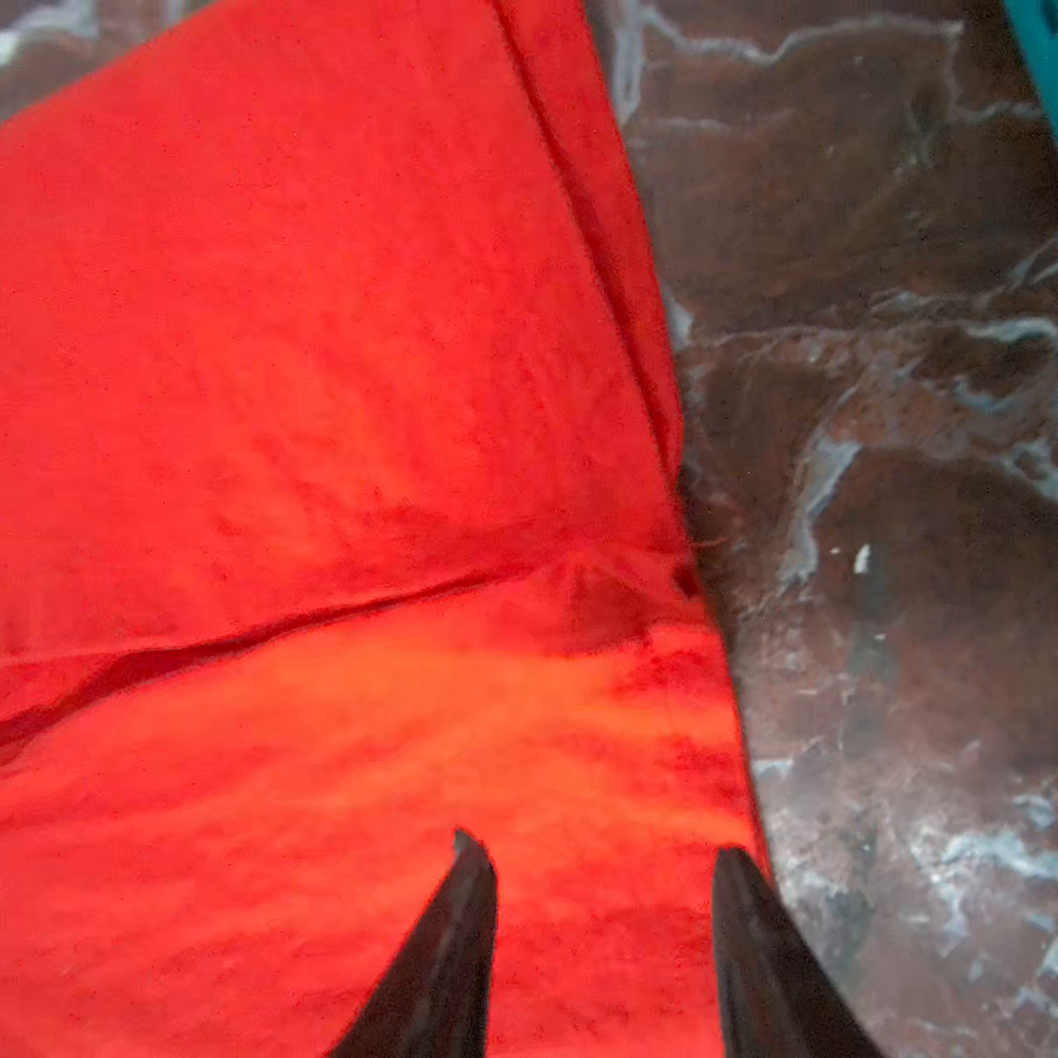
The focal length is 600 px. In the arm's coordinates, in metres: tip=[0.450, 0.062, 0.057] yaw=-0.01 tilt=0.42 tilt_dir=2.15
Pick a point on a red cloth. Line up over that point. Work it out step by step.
Red cloth: pixel (233, 567)
Spot straight below the gripper: (638, 745)
Gap right in the image ≈ -0.102 m
Gap up in the image ≈ 0.035 m
Image right, in the arm's axes = (cos(yaw), sin(yaw)) = (cos(-0.01), sin(-0.01)) = (1.000, -0.010)
Image up, in the arm's axes = (-sin(yaw), cos(yaw)) = (0.010, 1.000)
Move = gap right · image right + gap up · image up = -0.102 · (1.000, -0.010) + 0.035 · (0.010, 1.000) = (-0.102, 0.036) m
Goal = tip + move = (0.450, 0.062) + (-0.102, 0.036) = (0.348, 0.098) m
Length of the move = √((-0.102)² + 0.036²) = 0.108 m
Lined up already (within 0.02 m)? 0.108 ≥ 0.02, so no
